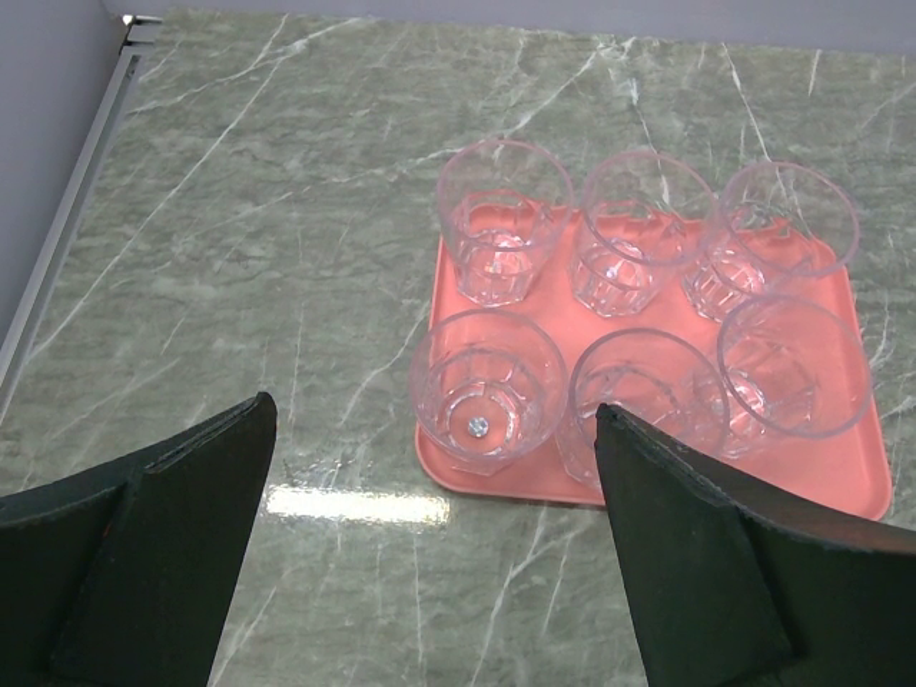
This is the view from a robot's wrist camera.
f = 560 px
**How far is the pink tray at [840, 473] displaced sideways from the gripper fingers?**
Right: 25.9 cm

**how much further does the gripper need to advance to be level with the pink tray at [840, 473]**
9.1 cm

